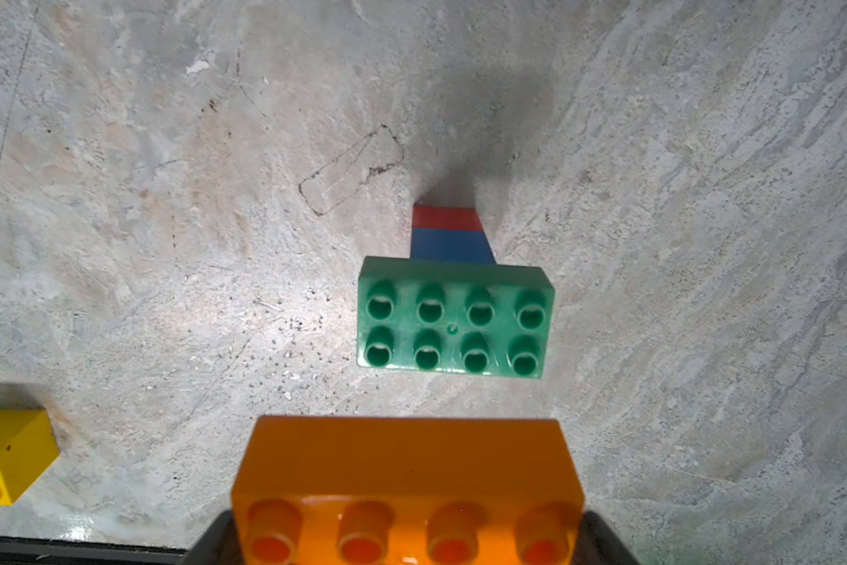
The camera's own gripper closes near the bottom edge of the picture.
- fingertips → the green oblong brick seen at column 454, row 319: 7.3cm
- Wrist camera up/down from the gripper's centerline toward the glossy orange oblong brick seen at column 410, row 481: Up
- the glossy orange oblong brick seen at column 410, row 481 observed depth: 8.7cm
